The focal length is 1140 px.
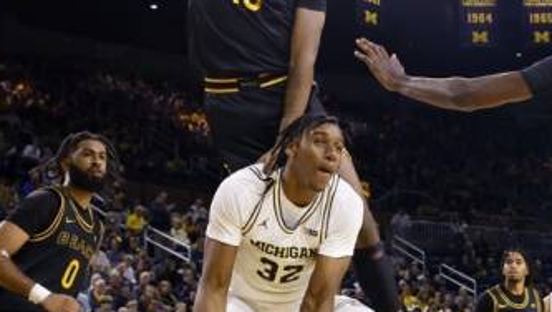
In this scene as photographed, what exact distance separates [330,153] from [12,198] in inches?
651

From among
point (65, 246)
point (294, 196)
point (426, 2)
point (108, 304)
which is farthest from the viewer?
point (426, 2)

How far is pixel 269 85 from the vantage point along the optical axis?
5.16 m

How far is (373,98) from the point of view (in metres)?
35.8

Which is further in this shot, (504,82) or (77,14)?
(77,14)

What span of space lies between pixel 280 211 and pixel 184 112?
2679cm

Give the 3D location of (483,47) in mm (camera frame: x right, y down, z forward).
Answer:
(6065, -3178, 33204)

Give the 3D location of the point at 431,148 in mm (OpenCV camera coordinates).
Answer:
(4656, -223, 33981)

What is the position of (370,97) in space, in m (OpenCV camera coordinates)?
(2.97, -1.85, 35.83)

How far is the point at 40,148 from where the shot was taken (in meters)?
24.1

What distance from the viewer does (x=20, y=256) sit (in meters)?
6.26

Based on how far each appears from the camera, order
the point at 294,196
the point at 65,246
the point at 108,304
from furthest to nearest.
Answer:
the point at 108,304 → the point at 65,246 → the point at 294,196

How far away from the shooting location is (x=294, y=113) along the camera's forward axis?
16.4ft

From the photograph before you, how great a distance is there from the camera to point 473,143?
115 feet

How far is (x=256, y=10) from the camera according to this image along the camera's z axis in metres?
5.12

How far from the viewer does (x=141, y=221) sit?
2112cm

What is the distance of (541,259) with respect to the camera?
2920cm

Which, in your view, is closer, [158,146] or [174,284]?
[174,284]

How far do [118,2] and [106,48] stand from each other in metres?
3.30

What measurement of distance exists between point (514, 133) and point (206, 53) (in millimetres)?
31848

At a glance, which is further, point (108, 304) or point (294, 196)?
point (108, 304)

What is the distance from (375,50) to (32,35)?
88.3 feet

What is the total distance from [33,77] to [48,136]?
3.42m
